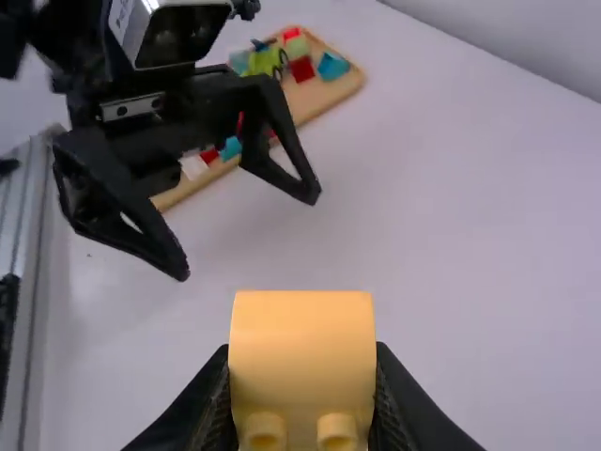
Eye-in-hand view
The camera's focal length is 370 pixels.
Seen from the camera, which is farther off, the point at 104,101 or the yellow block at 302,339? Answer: point at 104,101
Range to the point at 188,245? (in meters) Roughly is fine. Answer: 0.46
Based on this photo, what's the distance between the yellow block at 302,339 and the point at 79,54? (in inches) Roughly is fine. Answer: 9
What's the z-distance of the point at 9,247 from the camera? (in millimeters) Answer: 535
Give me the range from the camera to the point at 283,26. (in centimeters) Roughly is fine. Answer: 70
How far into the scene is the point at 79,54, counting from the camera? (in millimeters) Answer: 216
